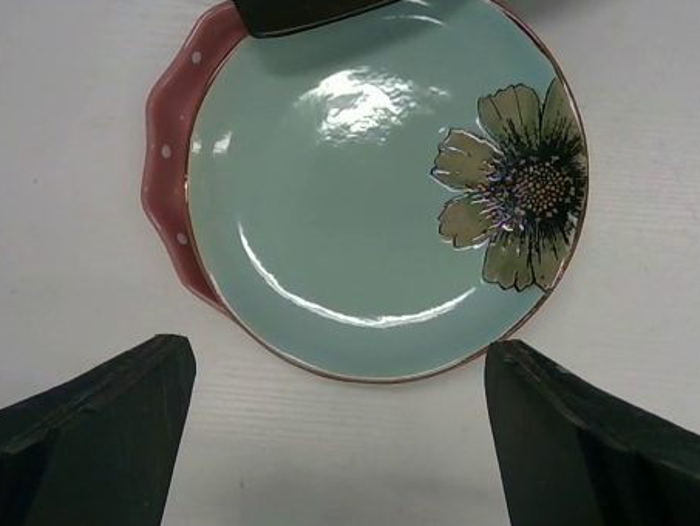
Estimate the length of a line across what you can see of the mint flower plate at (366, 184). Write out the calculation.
Real size ≈ 21.9 cm
Edges: (144, 204), (587, 173)
Apparent size = √((587 - 144)² + (204 - 173)²) = 444 px
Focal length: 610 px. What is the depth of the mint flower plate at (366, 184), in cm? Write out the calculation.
Distance = focal length × real size / apparent size = 610 × 21.9 / 444 = 30.1 cm
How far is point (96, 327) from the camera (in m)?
0.340
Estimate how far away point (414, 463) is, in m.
0.346
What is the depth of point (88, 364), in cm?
34.2
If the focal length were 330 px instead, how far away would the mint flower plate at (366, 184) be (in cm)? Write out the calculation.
Distance = focal length × real size / apparent size = 330 × 21.9 / 444 = 16.3 cm
